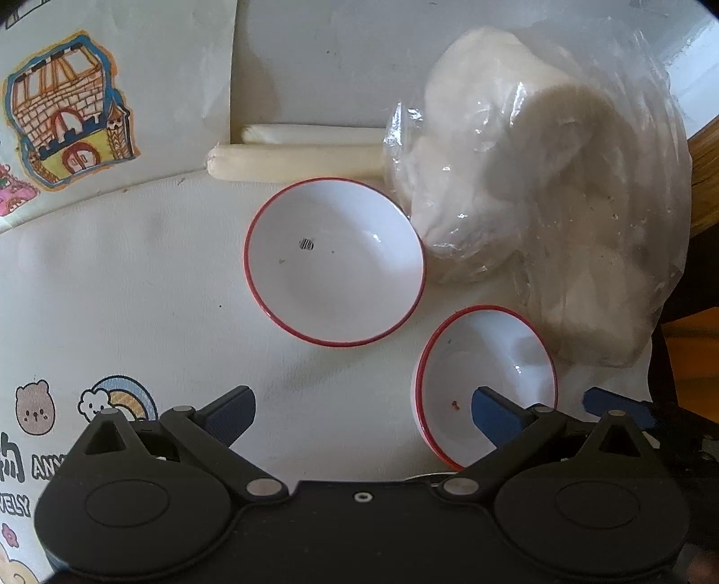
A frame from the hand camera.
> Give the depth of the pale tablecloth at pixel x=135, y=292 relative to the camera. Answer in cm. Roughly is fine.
approx. 16 cm
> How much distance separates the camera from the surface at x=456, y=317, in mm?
approx. 160 mm
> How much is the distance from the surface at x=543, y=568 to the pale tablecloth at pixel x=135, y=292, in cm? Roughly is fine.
approx. 20 cm
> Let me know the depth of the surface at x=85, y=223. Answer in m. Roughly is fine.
approx. 0.15 m
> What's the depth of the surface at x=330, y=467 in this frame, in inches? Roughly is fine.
approx. 6 in
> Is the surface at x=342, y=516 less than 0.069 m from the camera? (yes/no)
yes
